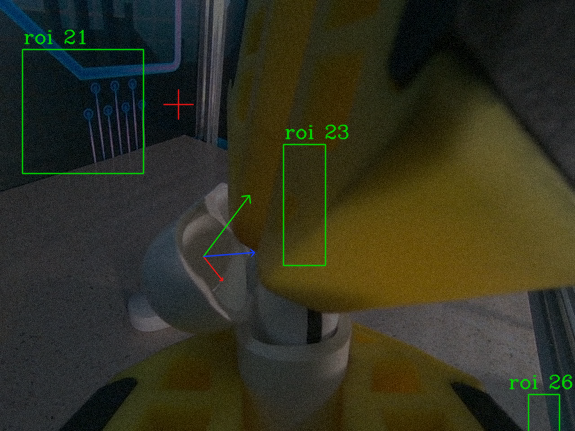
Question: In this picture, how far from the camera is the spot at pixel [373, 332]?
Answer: about 78 mm

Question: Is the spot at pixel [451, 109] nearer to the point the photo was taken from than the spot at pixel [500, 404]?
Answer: yes

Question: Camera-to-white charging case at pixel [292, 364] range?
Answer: about 54 mm

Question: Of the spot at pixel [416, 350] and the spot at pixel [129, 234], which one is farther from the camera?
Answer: the spot at pixel [129, 234]

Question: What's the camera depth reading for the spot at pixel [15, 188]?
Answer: about 503 mm

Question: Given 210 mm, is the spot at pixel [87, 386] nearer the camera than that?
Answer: no

